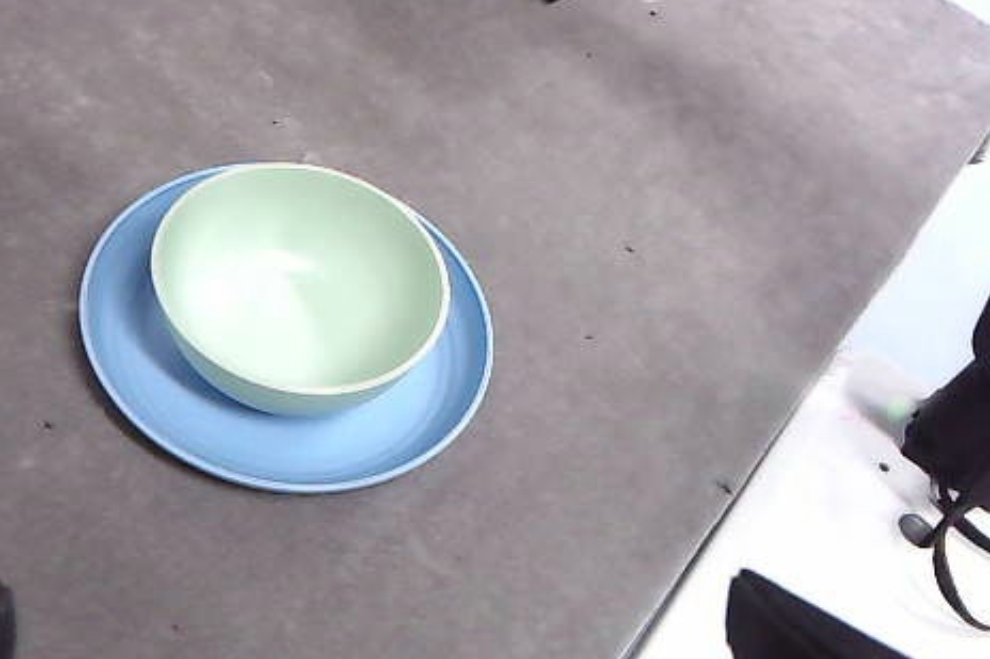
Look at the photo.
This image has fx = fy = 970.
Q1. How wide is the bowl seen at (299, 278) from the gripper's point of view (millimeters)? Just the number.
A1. 135

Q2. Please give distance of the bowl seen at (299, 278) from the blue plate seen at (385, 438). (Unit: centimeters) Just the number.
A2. 10

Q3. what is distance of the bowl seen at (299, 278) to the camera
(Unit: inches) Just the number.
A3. 20

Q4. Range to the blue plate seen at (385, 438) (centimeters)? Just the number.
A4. 46

